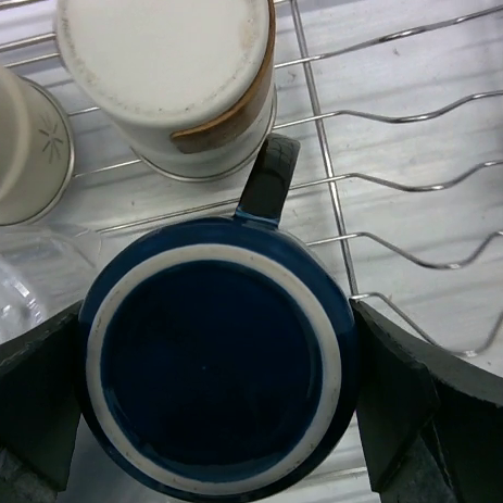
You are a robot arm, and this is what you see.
Question: Depth of the navy mug at [219, 363] from the viewer (centimeters)? Return JSON.
Answer: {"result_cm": 11.0}

Question: What's the minimum gripper opening that fits around the navy mug at [219, 363] (centimeters)? Return JSON.
Answer: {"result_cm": 7.5}

